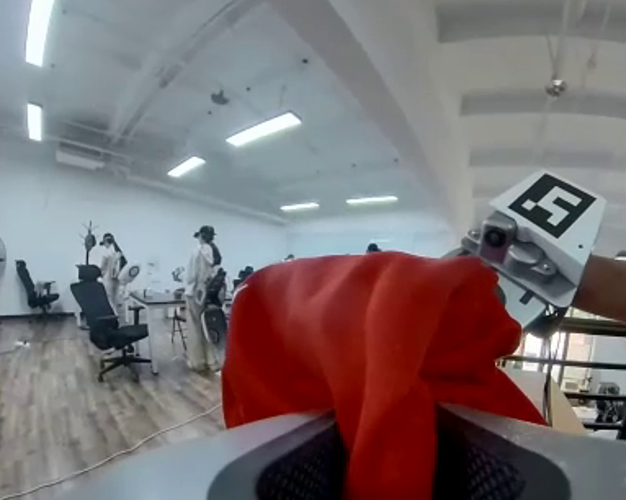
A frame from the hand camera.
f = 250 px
> How far does the camera sit from the red cloth at (365, 401)?
Looks like 0.07 meters.
> Is the spot at pixel (241, 97) set back farther from the camera than the spot at pixel (541, 103)? Yes or no?
Yes
> Camera-to-spot at pixel (594, 156) range?
That's 2.48 meters.
> What's the distance to the spot at pixel (458, 126) from the camera position?
The spot at pixel (458, 126) sits about 3.35 meters away.
> Which one is closer up, the spot at pixel (419, 392) or the spot at pixel (188, 381)?
It looks like the spot at pixel (419, 392) is nearer.
